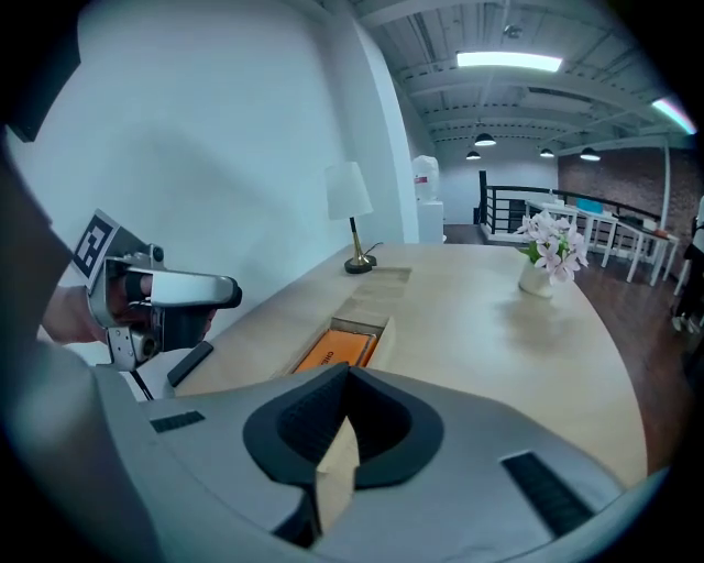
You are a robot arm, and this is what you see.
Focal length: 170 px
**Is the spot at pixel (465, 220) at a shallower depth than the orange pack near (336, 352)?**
No

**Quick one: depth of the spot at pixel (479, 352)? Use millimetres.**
Roughly 239 mm

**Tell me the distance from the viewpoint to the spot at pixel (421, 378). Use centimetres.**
Roughly 23.2 cm

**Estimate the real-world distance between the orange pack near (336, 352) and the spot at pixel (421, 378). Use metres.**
Roughly 0.147 m

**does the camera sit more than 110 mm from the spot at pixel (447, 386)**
Yes

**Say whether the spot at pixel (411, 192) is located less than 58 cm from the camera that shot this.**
No

